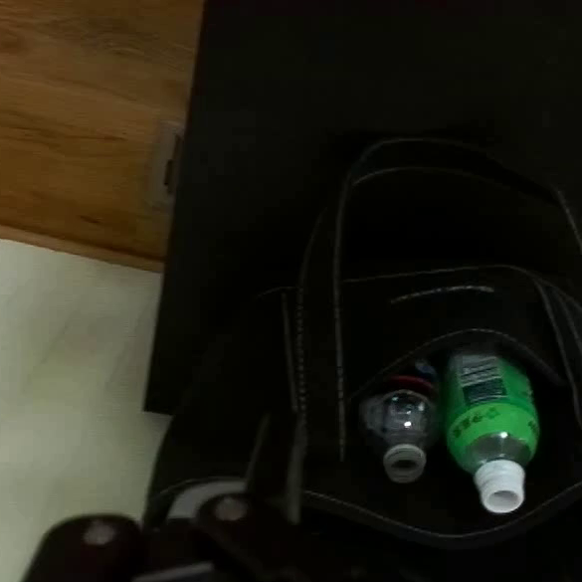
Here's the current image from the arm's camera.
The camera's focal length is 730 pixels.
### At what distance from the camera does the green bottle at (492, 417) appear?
Roughly 49 centimeters from the viewpoint.

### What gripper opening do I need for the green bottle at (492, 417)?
Approximately 6 centimeters.

